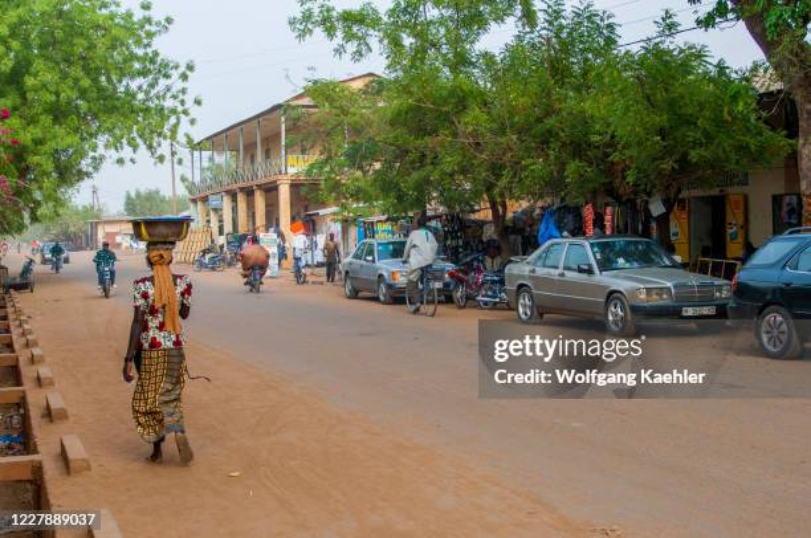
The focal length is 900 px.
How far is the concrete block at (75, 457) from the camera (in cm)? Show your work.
Endpoints: (67, 434), (80, 473)
Actual span ≈ 29.2 cm
Span in pixels = √((80 - 67)² + (473 - 434)²) = 41 px
Depth = focal length · actual span / span in pixels = 900 · 29.2 / 41 = 641.0 cm
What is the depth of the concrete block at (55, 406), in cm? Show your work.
Endpoints: (55, 391), (55, 422)
Actual span ≈ 27.3 cm
Span in pixels = 422 - 391 = 31 px
Depth = focal length · actual span / span in pixels = 900 · 27.3 / 31 = 792.6 cm
